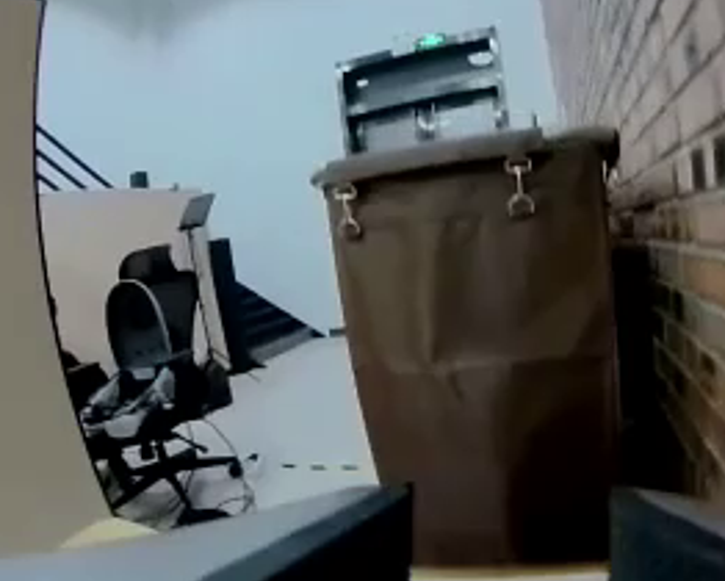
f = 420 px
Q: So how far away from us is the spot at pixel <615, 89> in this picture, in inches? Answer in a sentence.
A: Measured from the camera, the spot at pixel <615, 89> is 28.8 inches away.
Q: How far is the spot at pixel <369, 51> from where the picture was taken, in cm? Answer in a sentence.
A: The spot at pixel <369, 51> sits 463.3 centimeters from the camera.
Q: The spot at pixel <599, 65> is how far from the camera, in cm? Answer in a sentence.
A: The spot at pixel <599, 65> appears at a camera distance of 87.7 centimeters.
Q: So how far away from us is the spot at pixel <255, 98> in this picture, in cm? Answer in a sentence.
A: The spot at pixel <255, 98> is at a depth of 535.6 centimeters.
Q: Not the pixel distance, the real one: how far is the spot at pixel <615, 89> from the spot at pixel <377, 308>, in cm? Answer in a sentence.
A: The 3D distance between the spot at pixel <615, 89> and the spot at pixel <377, 308> comes to 70.4 centimeters.
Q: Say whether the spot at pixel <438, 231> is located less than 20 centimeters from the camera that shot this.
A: No.
